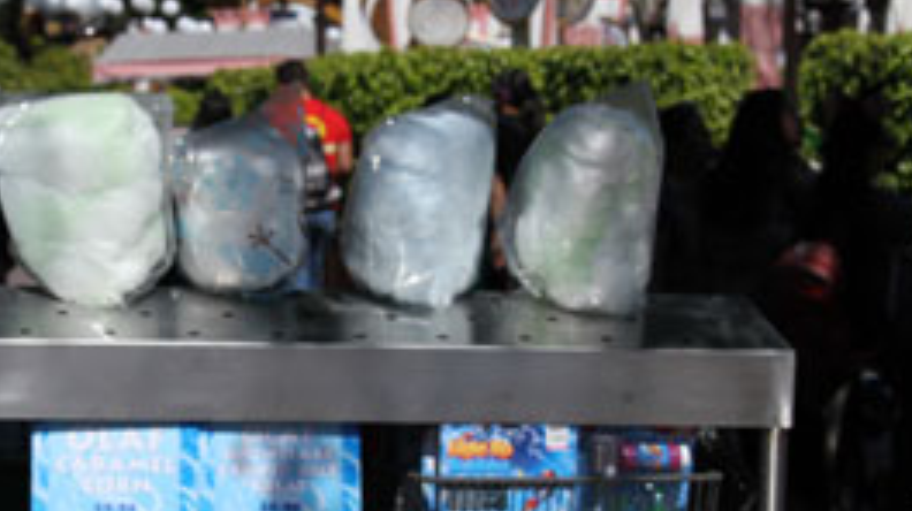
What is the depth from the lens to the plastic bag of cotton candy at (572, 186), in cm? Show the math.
Edge pixels: (627, 87), (627, 315)
True size parallel to the image plane ≈ 38.6 cm
Apparent size = 315 - 87 = 228 px
Focal length ≈ 2270 px
Distance from the camera = focal length * true size / apparent size = 2270 * 38.6 / 228 = 384.3 cm
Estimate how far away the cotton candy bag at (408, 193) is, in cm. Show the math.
Edge pixels: (439, 102), (438, 309)
True size parallel to the image plane ≈ 35.3 cm
Apparent size = sqrt((439 - 438)^2 + (309 - 102)^2) = 207 px
Distance from the camera = focal length * true size / apparent size = 2270 * 35.3 / 207 = 387.1 cm
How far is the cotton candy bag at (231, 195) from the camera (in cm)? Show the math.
Edge pixels: (242, 117), (241, 293)
True size parallel to the image plane ≈ 30.2 cm
Apparent size = sqrt((242 - 241)^2 + (293 - 117)^2) = 176 px
Distance from the camera = focal length * true size / apparent size = 2270 * 30.2 / 176 = 389.5 cm
